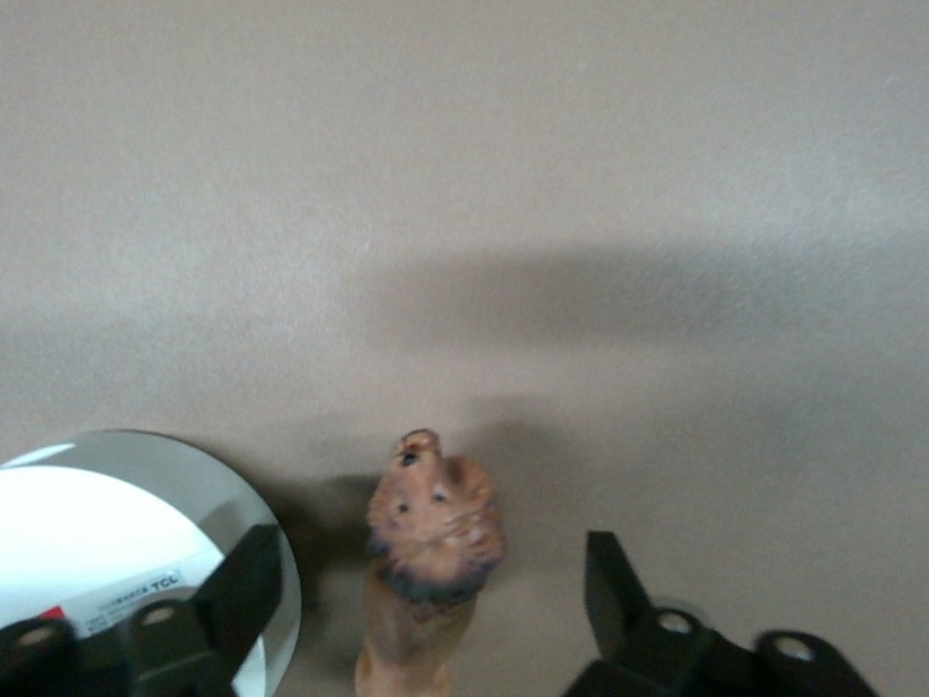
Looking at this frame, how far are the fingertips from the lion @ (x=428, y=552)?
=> Something like 52 mm.
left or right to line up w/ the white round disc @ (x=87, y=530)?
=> The white round disc @ (x=87, y=530)? left.
